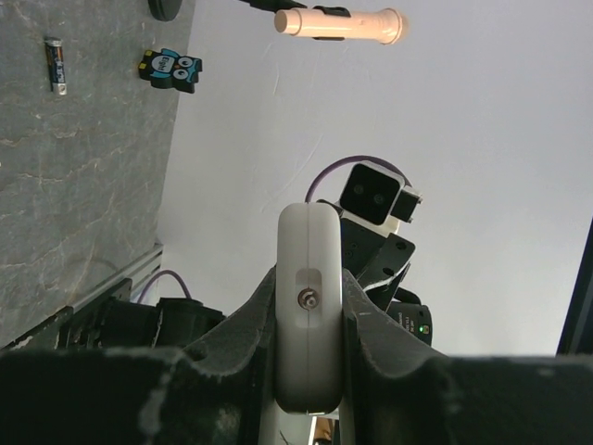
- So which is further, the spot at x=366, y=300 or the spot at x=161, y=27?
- The spot at x=161, y=27, I'd say.
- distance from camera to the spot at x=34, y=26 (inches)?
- That's 11.5 in.
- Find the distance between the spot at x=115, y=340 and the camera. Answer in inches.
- It's roughly 20.1 in from the lens.
